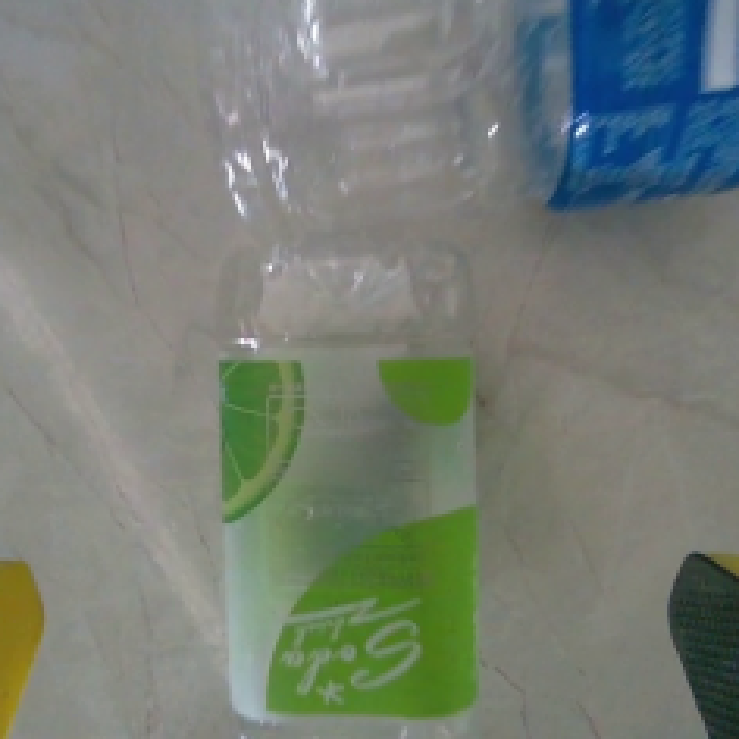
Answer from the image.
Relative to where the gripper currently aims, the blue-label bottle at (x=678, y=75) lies 58 mm to the right and 67 mm up.
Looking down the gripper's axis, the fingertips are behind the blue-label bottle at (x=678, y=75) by 57 mm.
